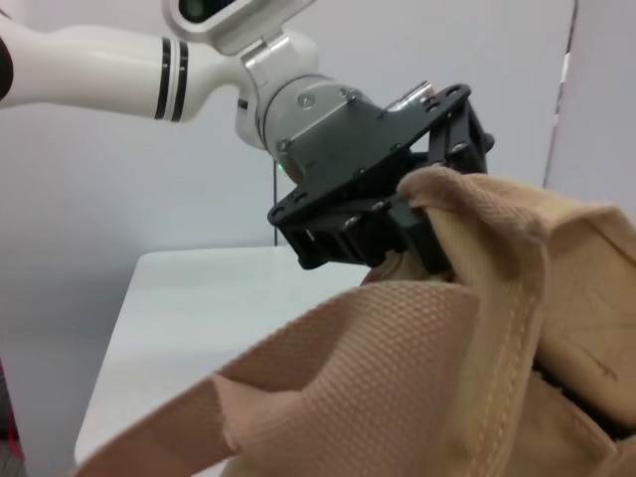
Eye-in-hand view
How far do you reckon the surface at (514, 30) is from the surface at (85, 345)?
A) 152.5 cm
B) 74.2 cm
B

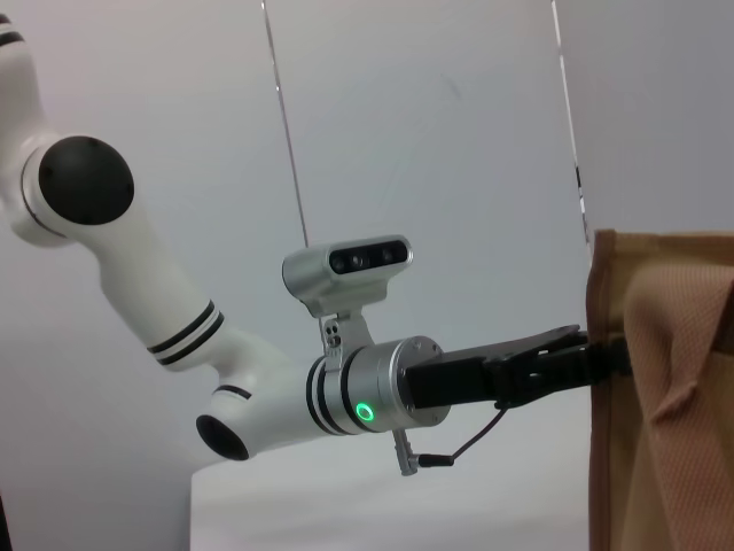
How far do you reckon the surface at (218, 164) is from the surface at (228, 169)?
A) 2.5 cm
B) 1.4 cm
B

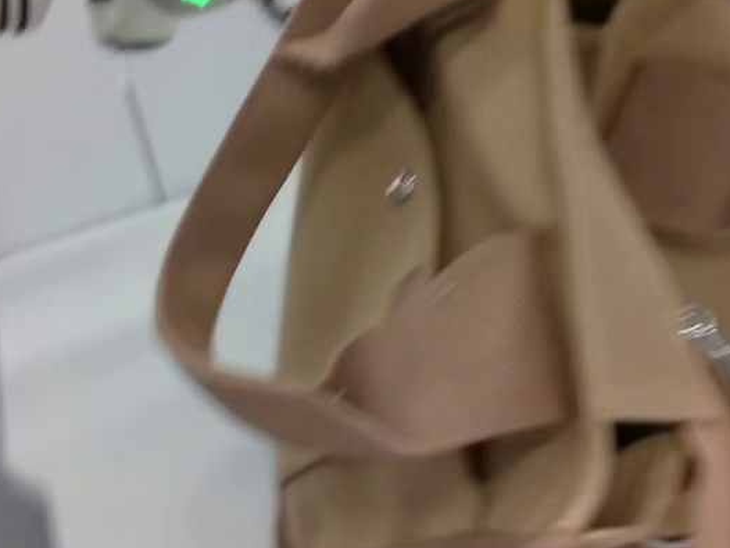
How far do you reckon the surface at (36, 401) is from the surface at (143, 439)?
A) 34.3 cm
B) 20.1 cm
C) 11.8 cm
C

